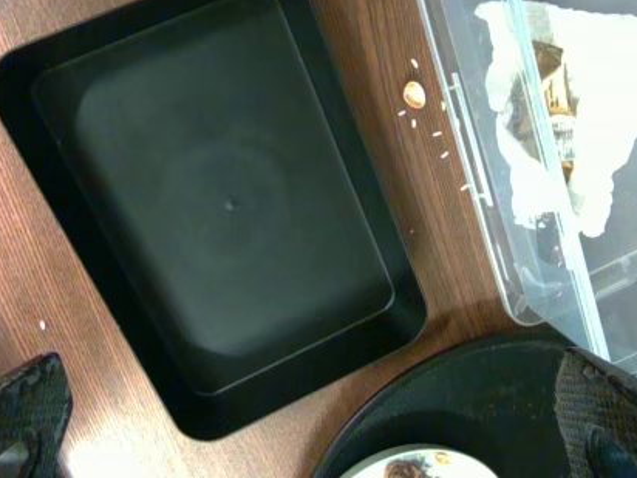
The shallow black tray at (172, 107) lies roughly two hundred seventy millimetres from the fingertips.
